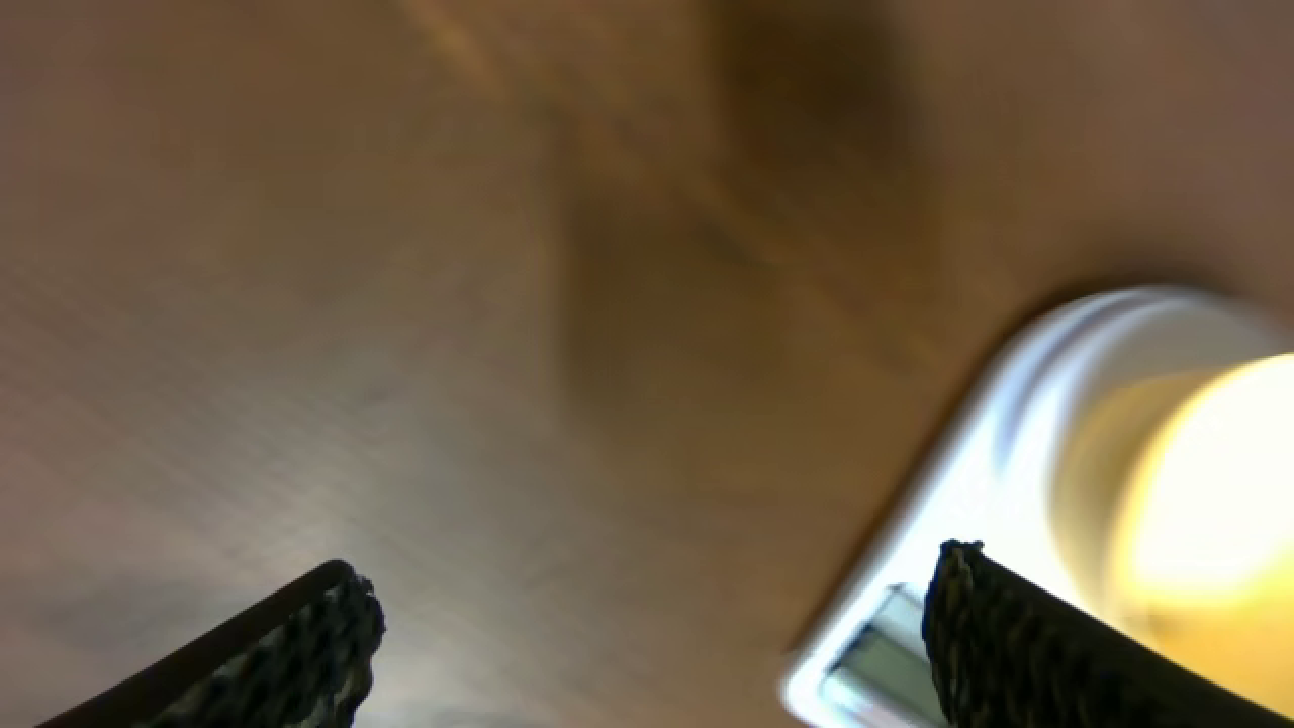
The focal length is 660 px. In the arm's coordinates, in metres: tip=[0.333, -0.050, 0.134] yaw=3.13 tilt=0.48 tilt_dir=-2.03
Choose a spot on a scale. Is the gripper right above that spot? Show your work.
Scale: at (1129, 336)
Going straight down, the gripper lands at: (560, 448)
Error right in the picture: about 0.199 m
Error up in the picture: about 0.042 m
Picture right, in the arm's axes = (cos(yaw), sin(yaw)) = (cos(3.13), sin(3.13)) = (-1.000, 0.012)
Picture up, in the arm's axes = (-sin(yaw), cos(yaw)) = (-0.012, -1.000)
Move = error right * picture right + error up * picture up = 0.199 * (-1.000, 0.012) + 0.042 * (-0.012, -1.000) = (-0.200, -0.040) m
Target = tip + move = (0.333, -0.050) + (-0.200, -0.040) = (0.133, -0.090) m
Length of the move = sqrt((-0.200)^2 + (-0.040)^2) = 0.204 m
Lined up (within 0.02 m)? 0.204 >= 0.02, so no
